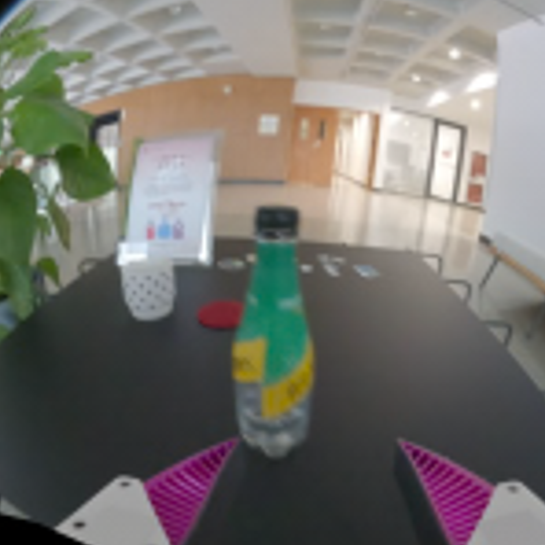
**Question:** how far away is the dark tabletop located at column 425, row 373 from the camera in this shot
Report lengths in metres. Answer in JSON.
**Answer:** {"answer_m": 0.38}

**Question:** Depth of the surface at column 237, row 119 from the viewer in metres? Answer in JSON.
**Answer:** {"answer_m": 6.60}

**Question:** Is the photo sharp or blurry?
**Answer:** The photo is somewhat blurry, so small text is hard to read.

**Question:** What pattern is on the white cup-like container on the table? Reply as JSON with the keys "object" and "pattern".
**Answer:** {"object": "white cup-like container", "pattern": "dark dots"}

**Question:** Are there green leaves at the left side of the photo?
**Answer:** Yes, there are green leaves.

